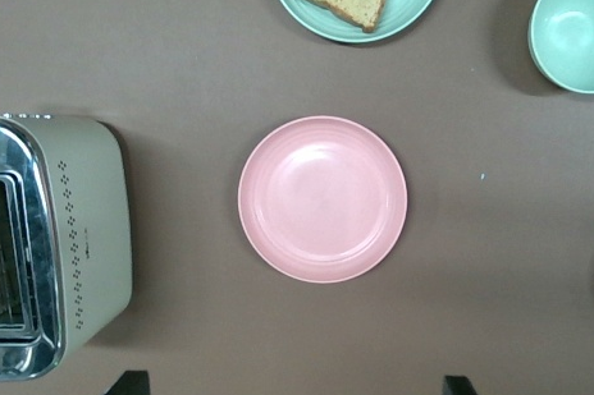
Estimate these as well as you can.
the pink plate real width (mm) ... 203
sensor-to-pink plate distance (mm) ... 602
